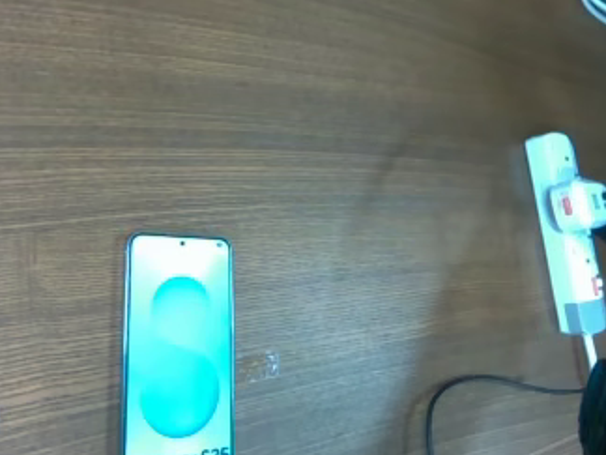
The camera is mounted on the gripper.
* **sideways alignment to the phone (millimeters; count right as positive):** -72
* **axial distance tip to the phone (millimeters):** 207
